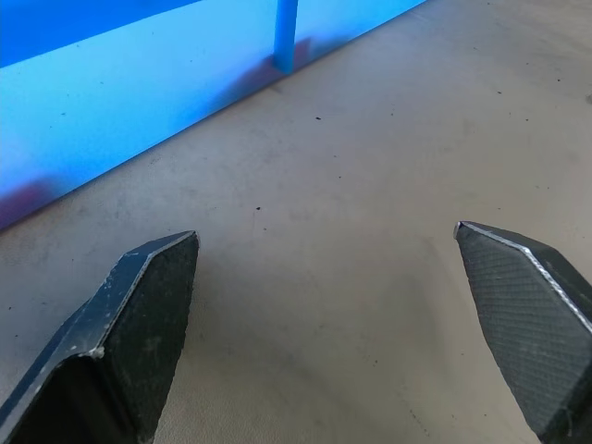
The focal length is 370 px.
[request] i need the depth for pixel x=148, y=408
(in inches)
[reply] about 2.7 in
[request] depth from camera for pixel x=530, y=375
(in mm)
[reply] about 72 mm
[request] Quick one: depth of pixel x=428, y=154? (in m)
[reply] about 0.136 m
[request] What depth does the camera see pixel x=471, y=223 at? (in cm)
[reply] about 9.8 cm
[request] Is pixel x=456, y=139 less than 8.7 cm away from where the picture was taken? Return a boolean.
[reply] false
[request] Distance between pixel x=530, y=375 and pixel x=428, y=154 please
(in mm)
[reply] about 85 mm
